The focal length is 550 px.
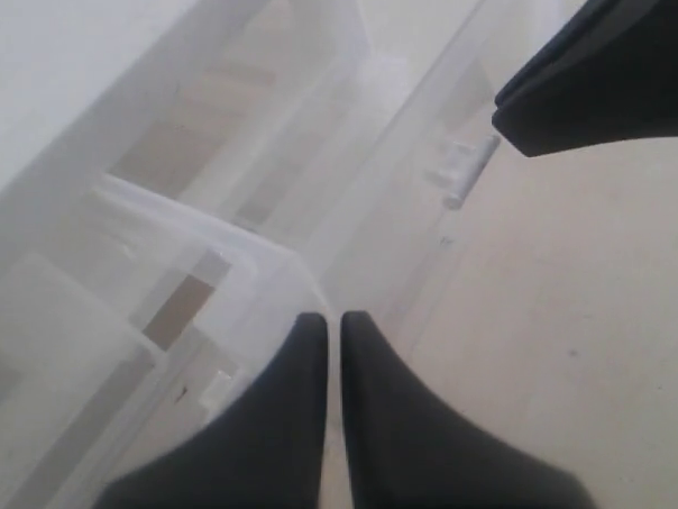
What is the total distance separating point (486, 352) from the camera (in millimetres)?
323

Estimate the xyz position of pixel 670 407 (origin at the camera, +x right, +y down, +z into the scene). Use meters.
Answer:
(0.164, 0.075, 0.281)

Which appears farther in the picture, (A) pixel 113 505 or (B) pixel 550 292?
(B) pixel 550 292

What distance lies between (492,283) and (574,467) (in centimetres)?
11.0

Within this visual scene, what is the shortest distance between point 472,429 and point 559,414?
251 mm

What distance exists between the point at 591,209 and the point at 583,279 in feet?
0.171

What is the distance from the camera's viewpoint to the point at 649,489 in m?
0.265

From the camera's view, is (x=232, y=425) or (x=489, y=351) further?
(x=489, y=351)

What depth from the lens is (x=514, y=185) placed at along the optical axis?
0.382 meters

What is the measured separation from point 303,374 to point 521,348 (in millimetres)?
256

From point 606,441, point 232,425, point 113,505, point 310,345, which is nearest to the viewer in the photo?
point 113,505

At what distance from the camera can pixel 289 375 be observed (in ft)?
0.291

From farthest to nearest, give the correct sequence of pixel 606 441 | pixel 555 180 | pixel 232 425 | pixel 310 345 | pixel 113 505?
pixel 555 180 > pixel 606 441 > pixel 310 345 > pixel 232 425 > pixel 113 505

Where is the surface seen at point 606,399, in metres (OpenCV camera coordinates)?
(0.137, 0.074, 0.291)

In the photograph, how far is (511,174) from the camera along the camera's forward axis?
1.271ft

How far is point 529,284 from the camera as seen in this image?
33.8cm

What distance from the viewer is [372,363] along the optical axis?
9.2cm

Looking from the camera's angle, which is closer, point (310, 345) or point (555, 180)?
point (310, 345)

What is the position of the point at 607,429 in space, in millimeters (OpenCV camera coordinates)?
(134, 87, 284)

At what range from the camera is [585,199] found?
0.360 m

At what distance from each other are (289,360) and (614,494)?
0.788 ft

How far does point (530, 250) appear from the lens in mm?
351

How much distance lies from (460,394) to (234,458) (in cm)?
26.8
